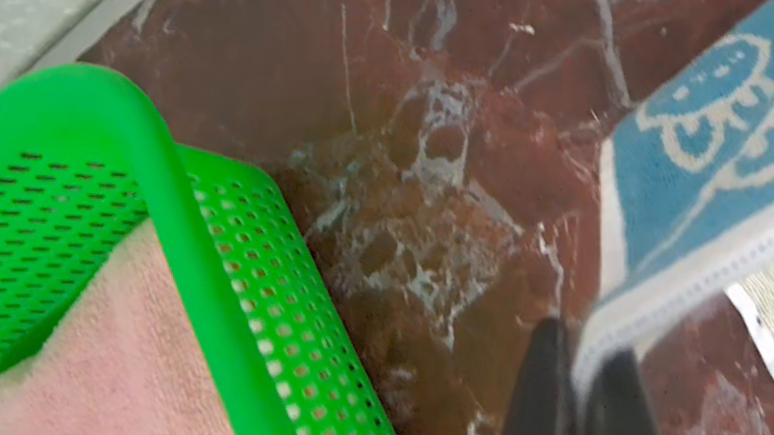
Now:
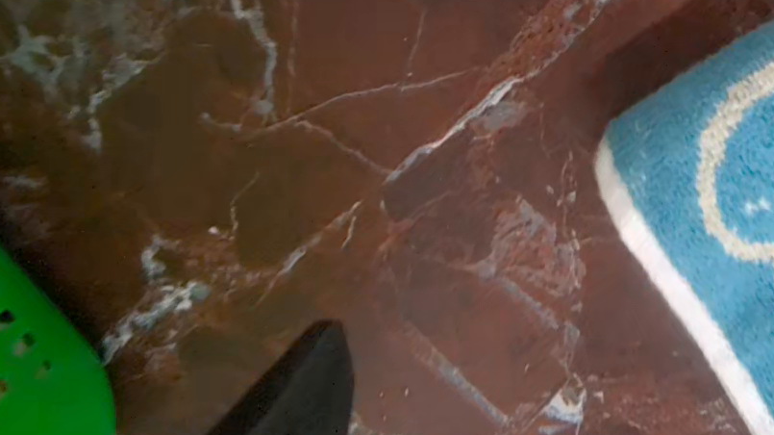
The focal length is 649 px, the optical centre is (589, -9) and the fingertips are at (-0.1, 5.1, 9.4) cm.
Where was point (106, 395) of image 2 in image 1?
out of view
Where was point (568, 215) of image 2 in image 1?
[752, 385]
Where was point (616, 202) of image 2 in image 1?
out of view
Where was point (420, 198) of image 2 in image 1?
[651, 376]
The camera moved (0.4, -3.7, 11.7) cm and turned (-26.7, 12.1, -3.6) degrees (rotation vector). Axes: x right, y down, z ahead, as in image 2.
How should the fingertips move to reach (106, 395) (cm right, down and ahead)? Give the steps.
In image 1: out of view, so can't triangulate
Depth by eye: about 17.3 cm
Right of the camera: about -12.9 cm
Down from the camera: about 10.1 cm
From the fingertips = (right, down, depth) - fingertips = (-12.9, 10.1, 17.3) - (-0.1, 5.1, 9.4) = (-12.8, 5.0, 7.9) cm
Between the fingers? no
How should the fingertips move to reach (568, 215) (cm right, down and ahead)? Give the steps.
In image 1: (752, 385)
Lens distortion: small, but non-square pixels can throw off triangulation
Depth by eye: about 15.8 cm
Right of the camera: about -0.5 cm
Down from the camera: about 5.1 cm
From the fingertips = (right, down, depth) - fingertips = (-0.5, 5.1, 15.8) - (-0.1, 5.1, 9.4) = (-0.4, 0.0, 6.4) cm
Between the fingers? no
